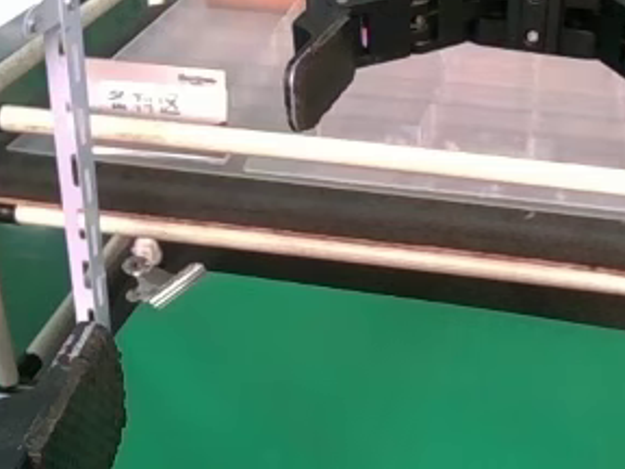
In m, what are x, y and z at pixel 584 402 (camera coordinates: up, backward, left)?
(-0.130, -0.708, -0.210)

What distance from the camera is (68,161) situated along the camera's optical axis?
0.72m

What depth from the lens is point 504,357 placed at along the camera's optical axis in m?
0.75

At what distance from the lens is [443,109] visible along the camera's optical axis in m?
1.18

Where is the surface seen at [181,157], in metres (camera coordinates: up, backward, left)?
(0.087, -1.109, 0.148)

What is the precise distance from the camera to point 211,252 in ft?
3.67

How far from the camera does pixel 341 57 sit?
1.025 feet

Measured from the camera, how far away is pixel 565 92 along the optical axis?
4.027 feet

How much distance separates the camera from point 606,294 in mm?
1027

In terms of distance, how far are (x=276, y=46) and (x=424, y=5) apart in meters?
1.02

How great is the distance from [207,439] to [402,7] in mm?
425

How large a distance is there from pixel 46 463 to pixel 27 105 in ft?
3.45

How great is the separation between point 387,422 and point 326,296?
6.53 inches

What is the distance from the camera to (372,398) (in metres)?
0.71

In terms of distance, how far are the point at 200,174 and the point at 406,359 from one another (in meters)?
0.43

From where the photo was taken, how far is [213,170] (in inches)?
43.16

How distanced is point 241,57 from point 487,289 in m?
0.48

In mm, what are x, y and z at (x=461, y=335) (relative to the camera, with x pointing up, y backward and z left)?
(-85, -778, -125)
